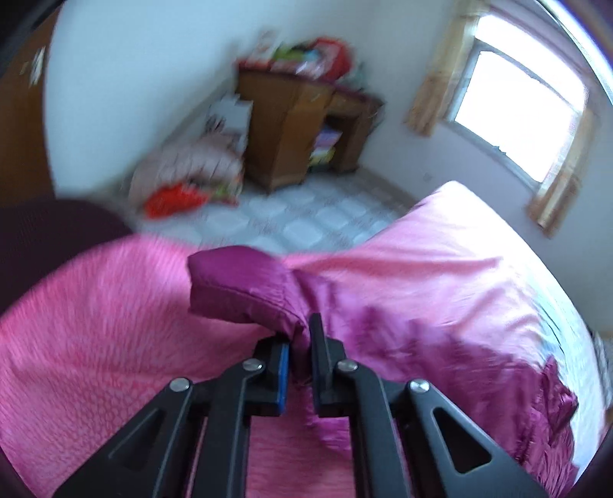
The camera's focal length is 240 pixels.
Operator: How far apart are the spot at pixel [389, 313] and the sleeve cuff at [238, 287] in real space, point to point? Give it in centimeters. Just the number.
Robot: 14.1
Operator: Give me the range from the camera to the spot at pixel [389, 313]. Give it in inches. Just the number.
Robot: 7.6
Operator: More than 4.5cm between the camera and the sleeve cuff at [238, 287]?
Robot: Yep.
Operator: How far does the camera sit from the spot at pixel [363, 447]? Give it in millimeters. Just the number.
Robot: 42
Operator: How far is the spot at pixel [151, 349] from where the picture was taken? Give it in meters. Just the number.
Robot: 0.131
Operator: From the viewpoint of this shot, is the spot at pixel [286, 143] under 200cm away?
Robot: Yep.
